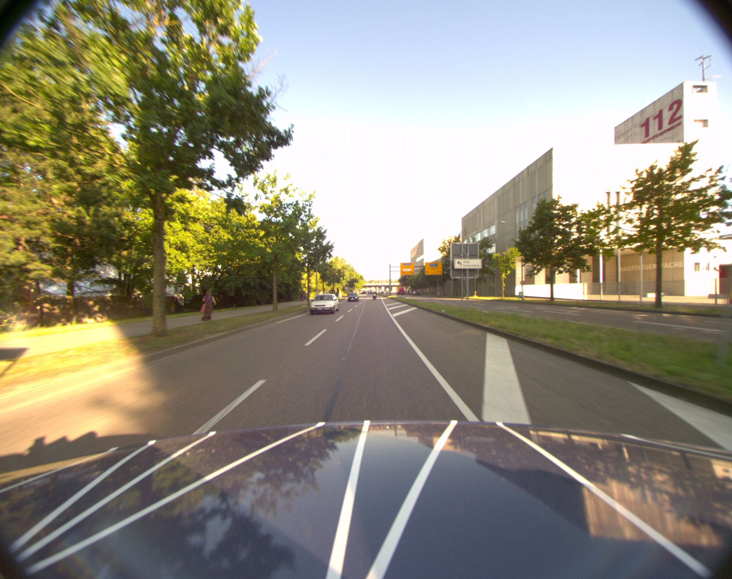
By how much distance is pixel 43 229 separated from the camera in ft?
39.9

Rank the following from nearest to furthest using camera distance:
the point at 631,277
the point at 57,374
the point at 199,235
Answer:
the point at 57,374
the point at 199,235
the point at 631,277

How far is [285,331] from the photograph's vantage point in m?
10.9

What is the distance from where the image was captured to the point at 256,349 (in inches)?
304

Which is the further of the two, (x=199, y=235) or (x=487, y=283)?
(x=487, y=283)

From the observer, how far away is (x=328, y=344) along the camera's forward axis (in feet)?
26.5

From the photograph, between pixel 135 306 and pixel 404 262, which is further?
pixel 404 262

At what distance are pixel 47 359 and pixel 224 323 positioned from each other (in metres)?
6.93

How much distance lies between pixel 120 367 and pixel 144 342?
3383 millimetres

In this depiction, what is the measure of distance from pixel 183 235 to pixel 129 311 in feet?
24.1

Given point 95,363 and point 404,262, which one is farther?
point 404,262

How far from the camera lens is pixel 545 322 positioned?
399 inches

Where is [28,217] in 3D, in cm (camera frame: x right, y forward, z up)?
(-1687, 1281, 372)

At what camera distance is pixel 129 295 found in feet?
67.8

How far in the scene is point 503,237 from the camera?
50583 millimetres

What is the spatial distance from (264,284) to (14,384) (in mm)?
23527

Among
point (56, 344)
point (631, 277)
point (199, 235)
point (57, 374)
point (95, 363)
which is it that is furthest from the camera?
point (631, 277)

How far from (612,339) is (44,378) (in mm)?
12633

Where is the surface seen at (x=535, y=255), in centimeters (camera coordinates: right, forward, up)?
(1876, 2870, 415)

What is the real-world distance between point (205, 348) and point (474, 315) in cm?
1154

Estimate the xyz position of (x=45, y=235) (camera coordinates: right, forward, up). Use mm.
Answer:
(-15788, 12585, 2770)

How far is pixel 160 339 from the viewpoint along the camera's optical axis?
309 inches

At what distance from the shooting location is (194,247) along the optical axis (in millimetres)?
22725
